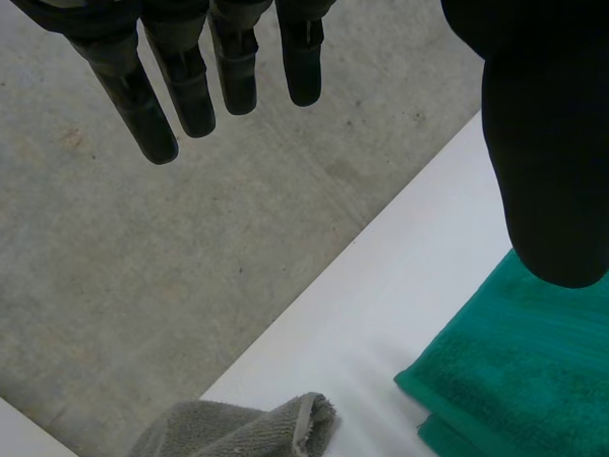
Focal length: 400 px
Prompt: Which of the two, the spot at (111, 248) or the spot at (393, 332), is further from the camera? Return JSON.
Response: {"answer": "spot at (111, 248)"}

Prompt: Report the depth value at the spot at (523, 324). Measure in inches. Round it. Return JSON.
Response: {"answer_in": 11}

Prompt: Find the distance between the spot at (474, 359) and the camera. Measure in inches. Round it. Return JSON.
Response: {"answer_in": 11}

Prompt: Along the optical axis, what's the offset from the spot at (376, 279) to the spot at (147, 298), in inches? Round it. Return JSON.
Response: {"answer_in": 5}

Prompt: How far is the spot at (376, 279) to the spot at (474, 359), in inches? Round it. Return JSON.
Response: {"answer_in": 9}

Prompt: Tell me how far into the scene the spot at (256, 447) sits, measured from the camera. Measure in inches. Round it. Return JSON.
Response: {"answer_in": 12}

